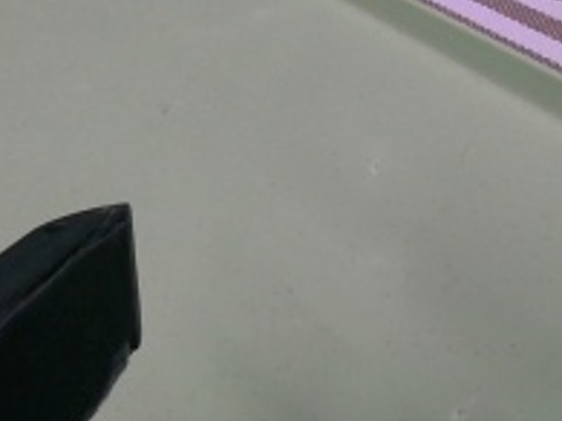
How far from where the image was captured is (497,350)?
0.473 ft

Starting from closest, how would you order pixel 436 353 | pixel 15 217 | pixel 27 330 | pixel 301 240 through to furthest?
pixel 27 330 → pixel 436 353 → pixel 301 240 → pixel 15 217

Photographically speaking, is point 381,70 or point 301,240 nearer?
point 301,240

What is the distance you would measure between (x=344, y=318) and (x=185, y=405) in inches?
1.66

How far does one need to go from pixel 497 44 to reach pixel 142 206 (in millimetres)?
125

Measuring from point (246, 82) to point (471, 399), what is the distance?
0.136 meters

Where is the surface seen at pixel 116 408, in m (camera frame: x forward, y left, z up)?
(0.156, 0.037, -0.046)

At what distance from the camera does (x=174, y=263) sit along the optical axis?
7.07 inches

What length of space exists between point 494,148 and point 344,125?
0.159 ft

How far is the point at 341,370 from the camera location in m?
0.150

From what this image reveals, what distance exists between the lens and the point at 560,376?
13.7 cm

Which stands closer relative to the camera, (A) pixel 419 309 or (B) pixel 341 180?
(A) pixel 419 309

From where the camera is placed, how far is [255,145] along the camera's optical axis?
0.204 metres

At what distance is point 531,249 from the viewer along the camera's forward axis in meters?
0.159

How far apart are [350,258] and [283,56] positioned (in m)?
0.095

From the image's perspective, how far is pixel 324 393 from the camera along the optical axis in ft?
0.482

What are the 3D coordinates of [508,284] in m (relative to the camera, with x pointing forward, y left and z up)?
(0.154, -0.058, -0.019)

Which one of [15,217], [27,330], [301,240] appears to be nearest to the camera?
[27,330]

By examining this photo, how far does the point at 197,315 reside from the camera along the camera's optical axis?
168mm

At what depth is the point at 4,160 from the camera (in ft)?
0.729

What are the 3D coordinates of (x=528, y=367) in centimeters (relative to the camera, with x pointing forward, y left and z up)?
(14.0, -5.7, -3.6)

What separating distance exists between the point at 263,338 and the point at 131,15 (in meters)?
0.167

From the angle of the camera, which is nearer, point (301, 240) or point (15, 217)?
point (301, 240)
